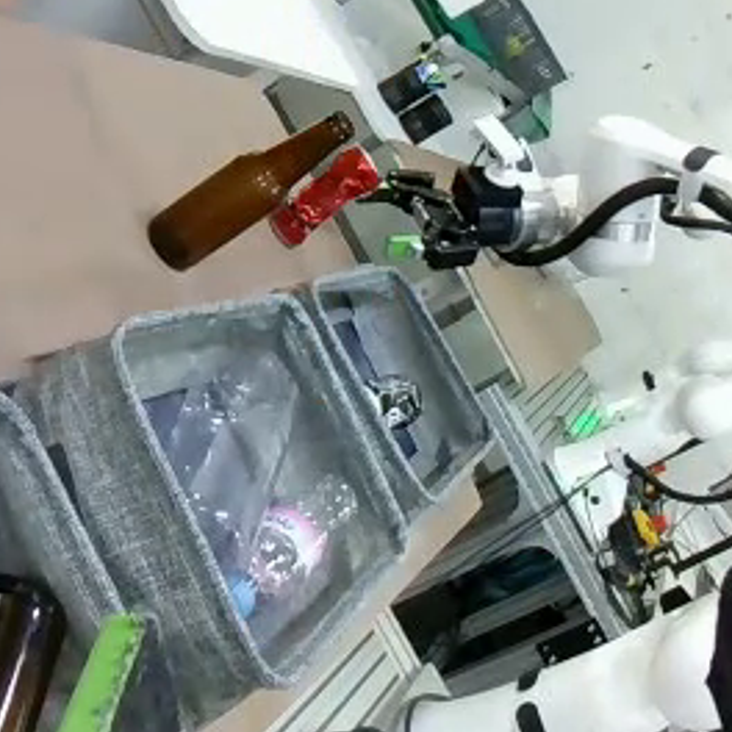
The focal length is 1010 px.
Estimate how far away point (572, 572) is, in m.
1.90
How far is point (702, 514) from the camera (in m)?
2.39
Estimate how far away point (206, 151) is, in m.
1.01
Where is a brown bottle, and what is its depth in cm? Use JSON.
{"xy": [239, 195], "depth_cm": 79.8}
